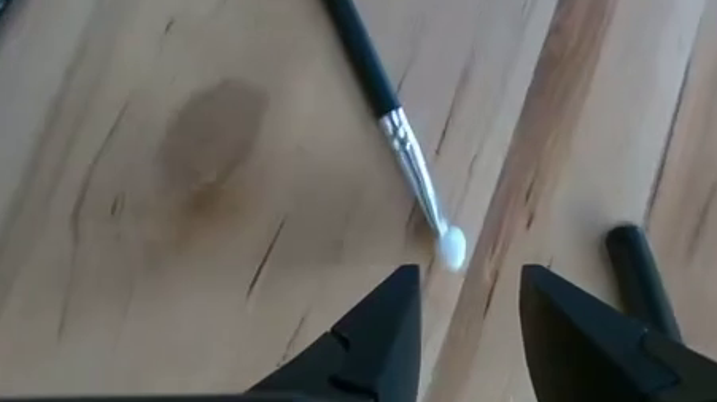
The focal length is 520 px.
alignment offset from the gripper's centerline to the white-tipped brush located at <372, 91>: Left by 2.4 cm; up by 3.7 cm
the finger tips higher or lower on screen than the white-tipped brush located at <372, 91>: Lower
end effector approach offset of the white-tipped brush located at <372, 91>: 2.4 cm
